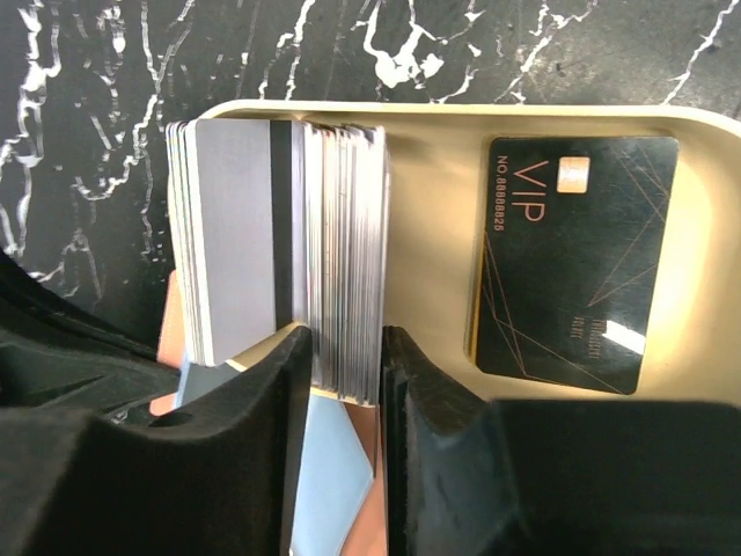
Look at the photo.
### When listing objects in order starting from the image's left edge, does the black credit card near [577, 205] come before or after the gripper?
after

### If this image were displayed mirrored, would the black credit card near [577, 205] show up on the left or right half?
left

